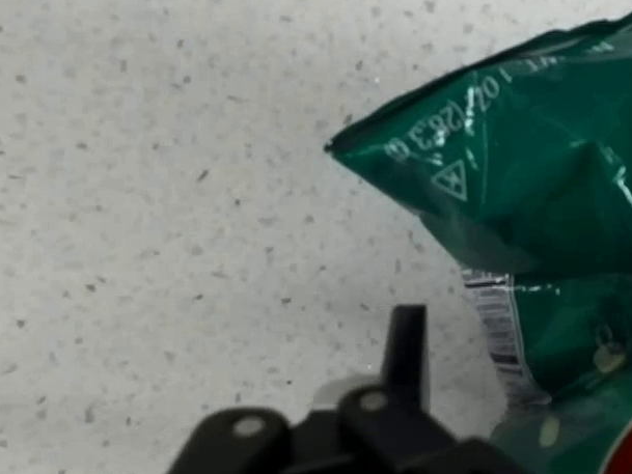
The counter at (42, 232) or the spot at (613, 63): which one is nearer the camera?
the spot at (613, 63)

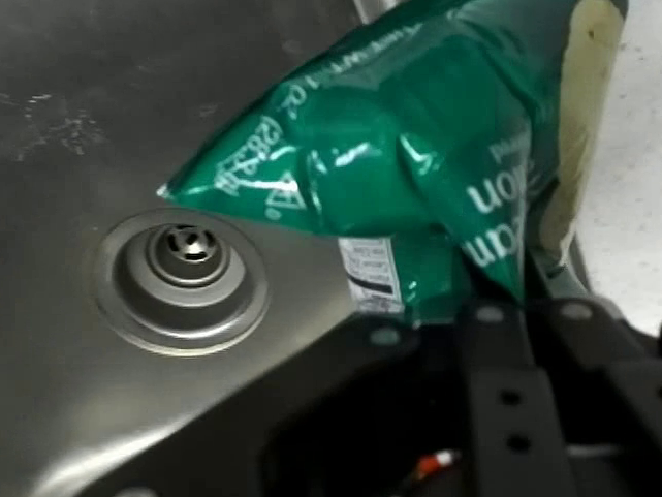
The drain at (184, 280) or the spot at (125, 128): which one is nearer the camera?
the spot at (125, 128)

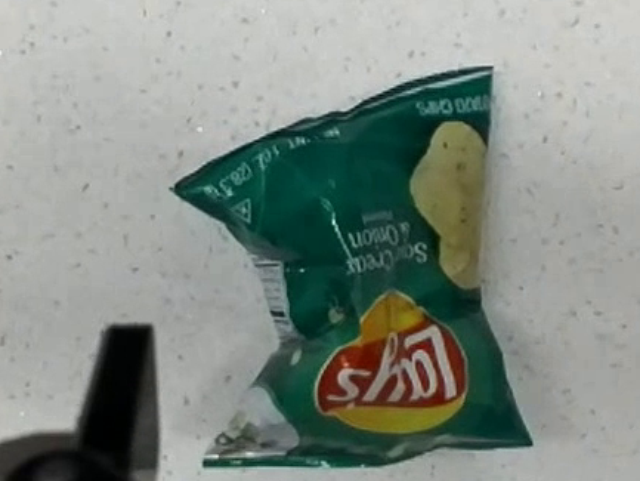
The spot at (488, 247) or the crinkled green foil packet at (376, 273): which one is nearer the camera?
the crinkled green foil packet at (376, 273)

